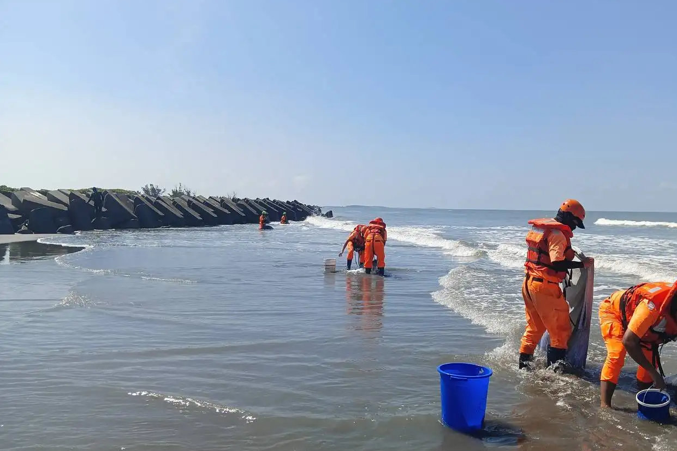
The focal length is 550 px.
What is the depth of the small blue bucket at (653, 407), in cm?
467.2
